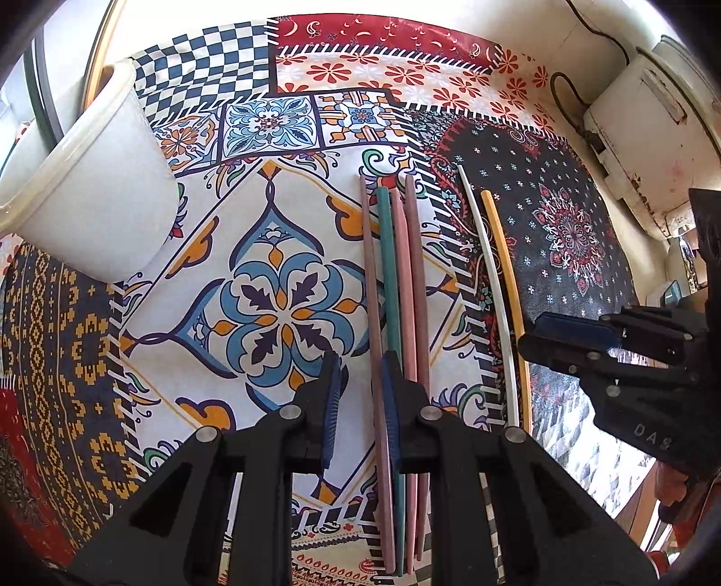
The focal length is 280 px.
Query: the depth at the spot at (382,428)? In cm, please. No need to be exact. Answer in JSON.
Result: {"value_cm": 12}
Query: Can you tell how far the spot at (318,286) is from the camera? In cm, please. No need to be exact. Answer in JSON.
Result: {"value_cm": 14}
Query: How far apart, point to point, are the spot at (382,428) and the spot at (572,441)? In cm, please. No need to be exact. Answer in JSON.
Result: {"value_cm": 16}
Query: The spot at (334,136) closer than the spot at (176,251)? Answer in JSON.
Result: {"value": false}
